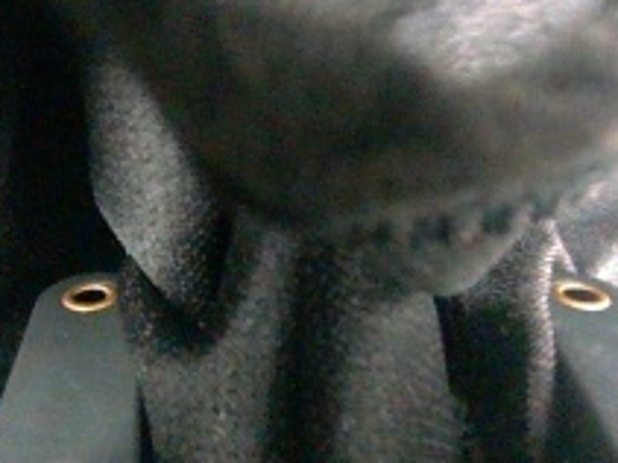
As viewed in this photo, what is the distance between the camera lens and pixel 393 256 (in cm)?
8.3

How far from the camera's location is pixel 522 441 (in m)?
0.07

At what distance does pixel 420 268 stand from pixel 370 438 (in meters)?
0.02

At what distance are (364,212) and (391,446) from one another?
0.095 ft

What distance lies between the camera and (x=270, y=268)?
0.08 metres

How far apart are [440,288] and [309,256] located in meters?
0.02

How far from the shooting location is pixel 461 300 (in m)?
0.08

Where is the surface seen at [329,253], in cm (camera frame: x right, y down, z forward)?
(0.2, 0.3, 8.2)

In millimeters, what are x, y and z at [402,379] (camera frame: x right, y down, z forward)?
(11, 18, 77)

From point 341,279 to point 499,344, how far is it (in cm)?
2.0

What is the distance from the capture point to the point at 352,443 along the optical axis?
0.07 meters

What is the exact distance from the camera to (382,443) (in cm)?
7.3

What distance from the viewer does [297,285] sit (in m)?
0.08

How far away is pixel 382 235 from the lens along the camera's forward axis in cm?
8.3

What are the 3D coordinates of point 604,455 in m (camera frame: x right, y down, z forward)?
(0.028, 0.021, 0.063)

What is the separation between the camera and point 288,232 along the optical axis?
0.275 feet
